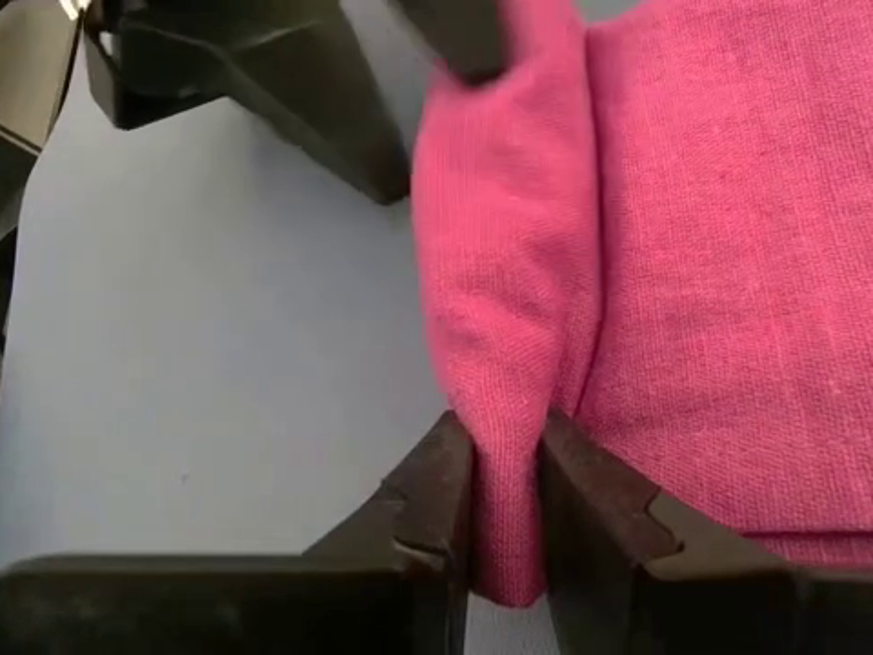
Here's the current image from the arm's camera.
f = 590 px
Operator: Current distance from fingertips to the towel @ (724, 191), in cm? Digits only.
Robot: 5.7
